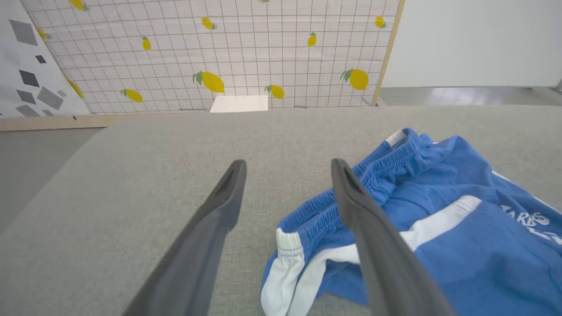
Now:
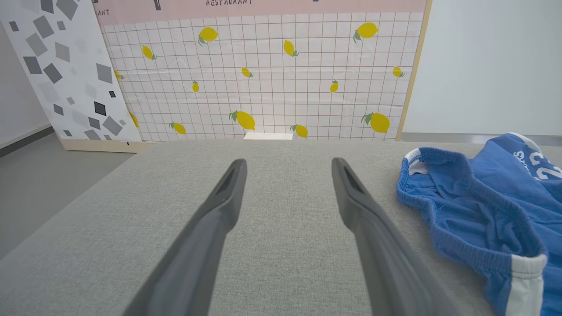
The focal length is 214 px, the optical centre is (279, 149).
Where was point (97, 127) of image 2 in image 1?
[31, 101]
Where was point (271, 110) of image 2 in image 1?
[242, 70]
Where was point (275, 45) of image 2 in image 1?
out of view
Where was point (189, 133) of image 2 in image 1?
[147, 100]
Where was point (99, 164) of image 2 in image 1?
[44, 145]
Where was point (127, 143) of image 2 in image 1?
[73, 117]
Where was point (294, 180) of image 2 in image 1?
[293, 168]
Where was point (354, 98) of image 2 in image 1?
[333, 53]
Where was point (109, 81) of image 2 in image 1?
[33, 43]
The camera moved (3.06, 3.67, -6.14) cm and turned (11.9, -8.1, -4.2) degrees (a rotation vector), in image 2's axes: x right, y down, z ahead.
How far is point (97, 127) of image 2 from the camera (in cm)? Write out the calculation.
Match in image 1: (31, 101)
Lens distortion: too large to triangulate
Estimated depth ≈ 114.5 cm
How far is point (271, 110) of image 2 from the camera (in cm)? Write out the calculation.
Match in image 1: (242, 70)
Lens distortion: small
With the camera's turn undone = (242, 70) rotated by (-11.9, 8.1, 4.2) degrees = (278, 117)
Shift in x = 278 - 271 = 7 px, too small to triangulate
Estimated depth ≈ 95.8 cm
